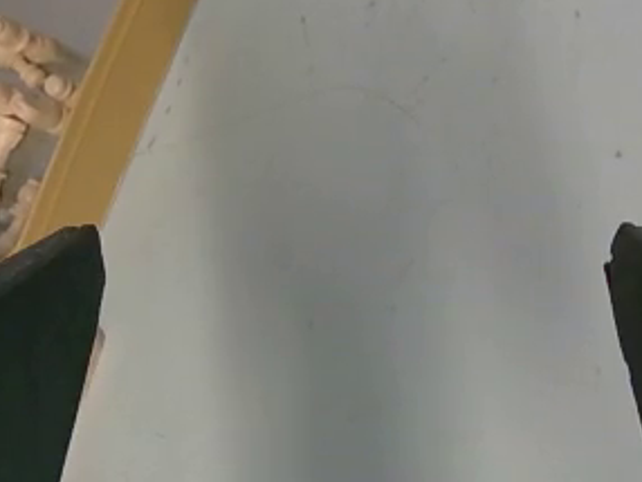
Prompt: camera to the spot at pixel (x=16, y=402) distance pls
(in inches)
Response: 4.6 inches.

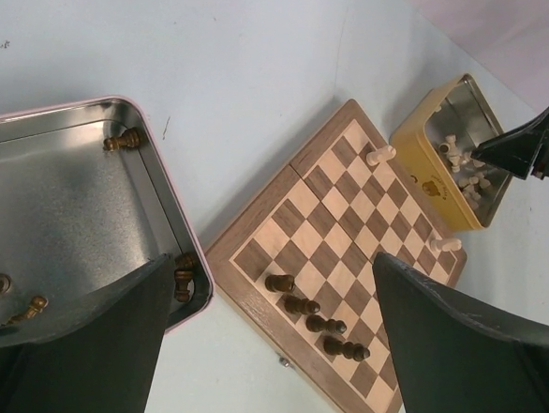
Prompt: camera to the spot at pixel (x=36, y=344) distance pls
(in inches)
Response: 2.6 inches.

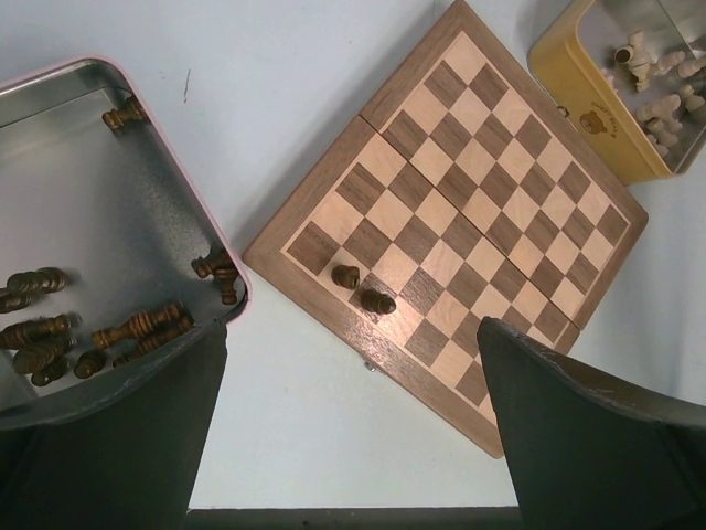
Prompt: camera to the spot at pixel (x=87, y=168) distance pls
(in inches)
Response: 11.4 inches.

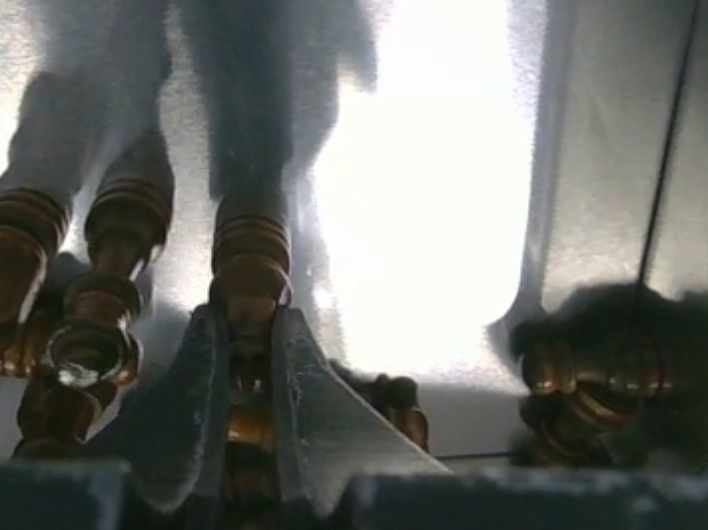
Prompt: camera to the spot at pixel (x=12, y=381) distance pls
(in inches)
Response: 7.2 inches.

